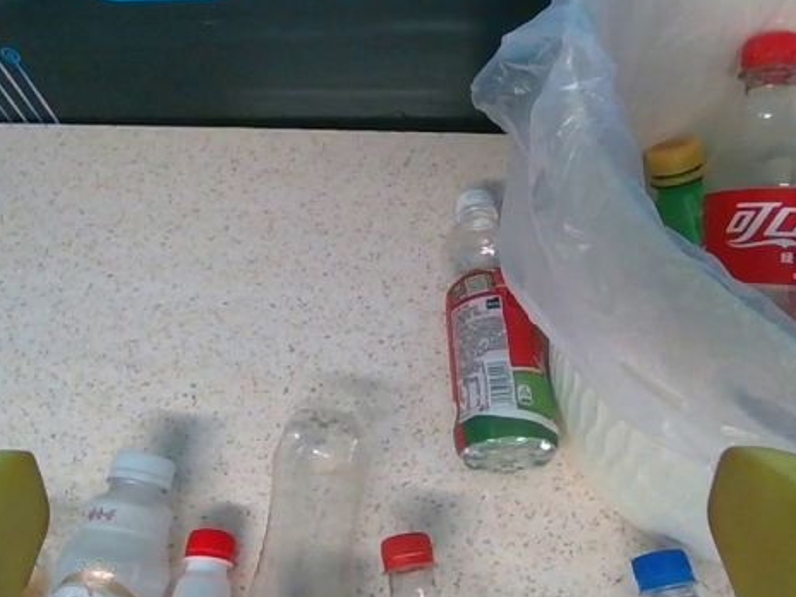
Scanning the image left to right, which of the green-labelled bottle at x=501, y=366 or the yellow cap at x=675, y=158 would the arm reach last?
the yellow cap
Which way would a fan aimed from the green-labelled bottle at x=501, y=366 at the red-capped cola bottle at x=776, y=187 push the air, left or right as seen by the camera?
right
Suppose the red-capped cola bottle at x=776, y=187 gets bumped leftward in the photo. Does that move it toward the centre?
yes
